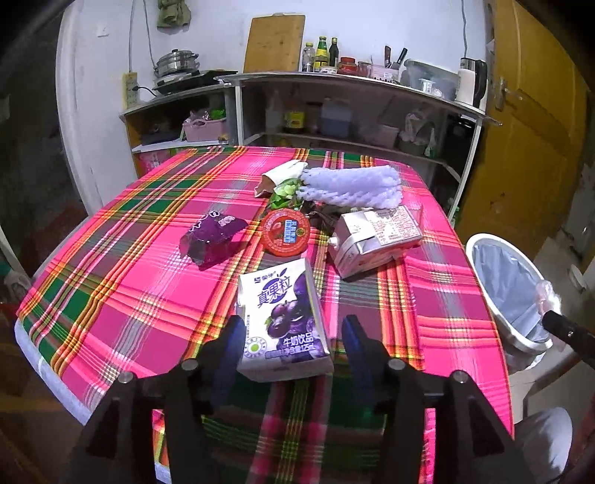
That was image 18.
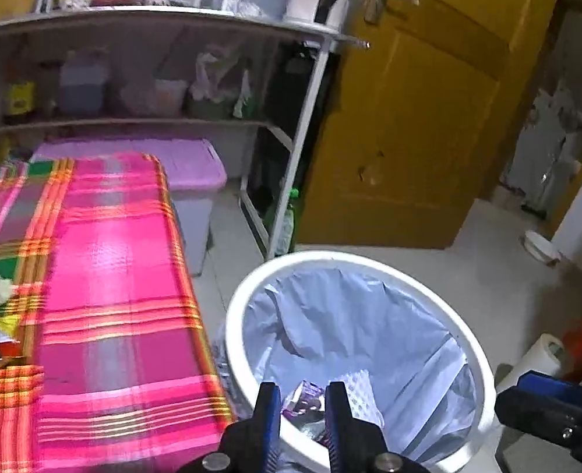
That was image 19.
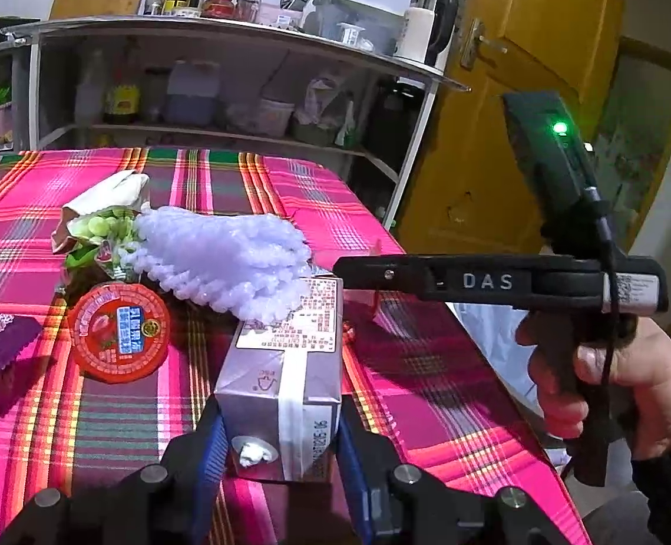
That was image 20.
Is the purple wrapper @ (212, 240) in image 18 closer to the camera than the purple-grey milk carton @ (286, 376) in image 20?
Nope.

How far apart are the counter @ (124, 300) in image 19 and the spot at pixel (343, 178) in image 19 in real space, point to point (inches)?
About 41.1 inches.

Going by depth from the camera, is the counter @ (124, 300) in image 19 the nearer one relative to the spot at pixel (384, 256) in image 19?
Yep.

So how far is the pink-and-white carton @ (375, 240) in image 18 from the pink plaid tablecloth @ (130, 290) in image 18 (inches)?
About 9.1 inches.

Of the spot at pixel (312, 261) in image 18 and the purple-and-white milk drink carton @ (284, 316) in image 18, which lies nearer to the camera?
The purple-and-white milk drink carton @ (284, 316) in image 18.

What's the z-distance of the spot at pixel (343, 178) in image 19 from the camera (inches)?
About 47.0 inches.

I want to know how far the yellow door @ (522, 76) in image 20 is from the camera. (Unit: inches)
About 40.2 inches.

